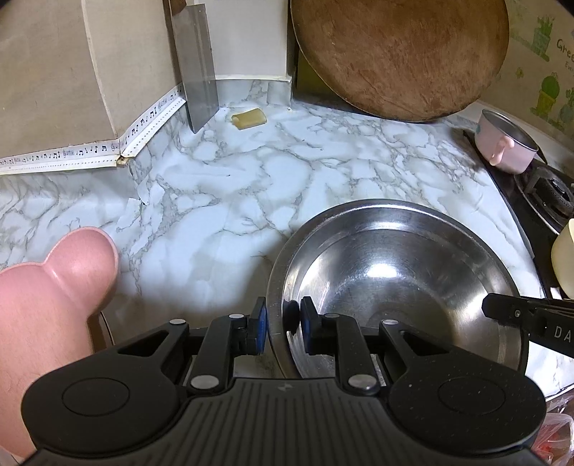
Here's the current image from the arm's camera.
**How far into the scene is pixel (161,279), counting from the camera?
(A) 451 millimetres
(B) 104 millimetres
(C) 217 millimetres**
C

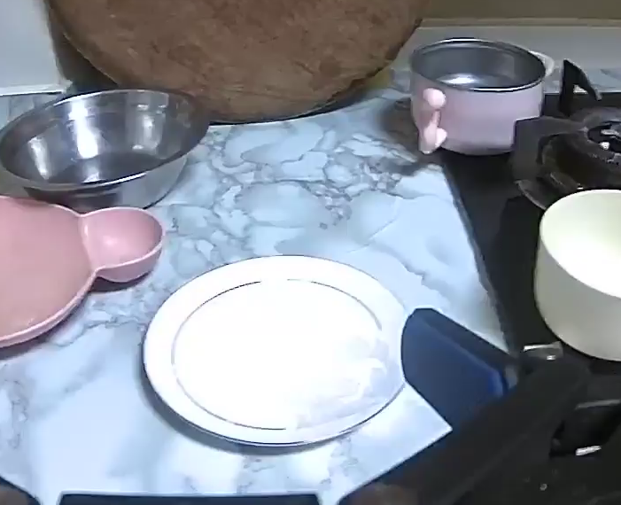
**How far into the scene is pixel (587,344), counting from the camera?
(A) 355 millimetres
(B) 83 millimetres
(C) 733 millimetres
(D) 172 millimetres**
A

